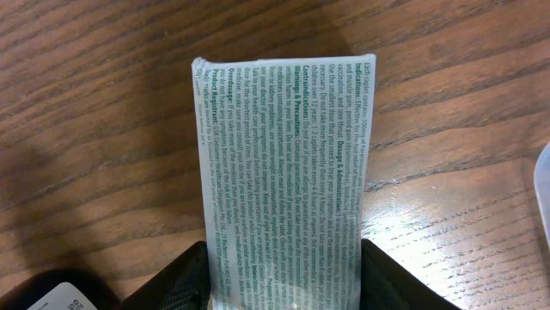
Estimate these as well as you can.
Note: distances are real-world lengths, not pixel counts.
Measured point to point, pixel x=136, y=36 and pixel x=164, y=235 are 7.8 cm apart.
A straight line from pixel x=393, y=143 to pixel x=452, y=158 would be 2.2 cm long.
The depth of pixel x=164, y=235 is 11.7 cm.
